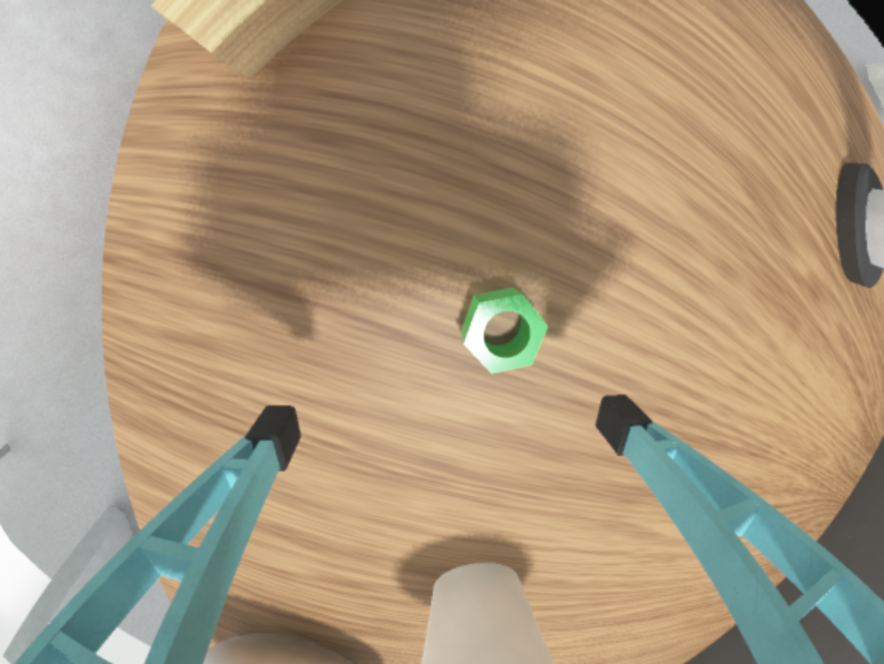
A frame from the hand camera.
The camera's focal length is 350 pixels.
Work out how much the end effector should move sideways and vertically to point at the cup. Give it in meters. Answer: right by 0.020, then down by 0.121
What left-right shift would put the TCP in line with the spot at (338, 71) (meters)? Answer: left by 0.037
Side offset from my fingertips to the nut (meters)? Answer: right by 0.026
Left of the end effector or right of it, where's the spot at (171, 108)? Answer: left
